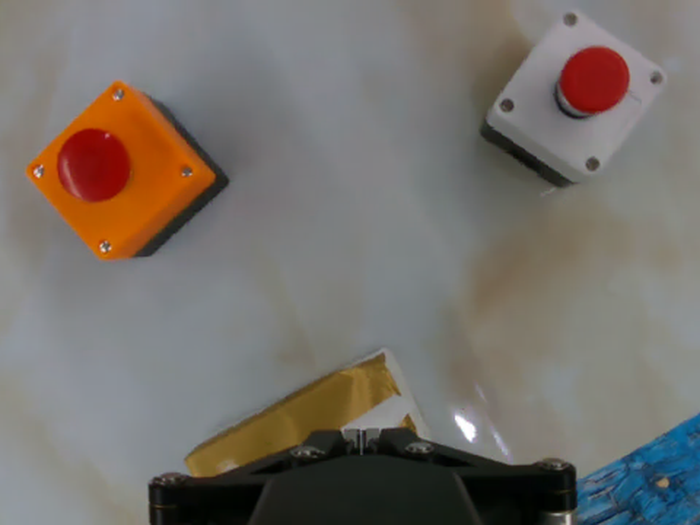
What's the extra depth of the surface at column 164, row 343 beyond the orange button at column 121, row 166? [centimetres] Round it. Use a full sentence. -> Relative to the orange button at column 121, row 166, the surface at column 164, row 343 is further back by 9 centimeters.
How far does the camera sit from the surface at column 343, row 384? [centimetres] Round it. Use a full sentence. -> The distance between the lens and the surface at column 343, row 384 is 40 centimeters.
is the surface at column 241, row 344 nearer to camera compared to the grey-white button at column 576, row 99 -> no
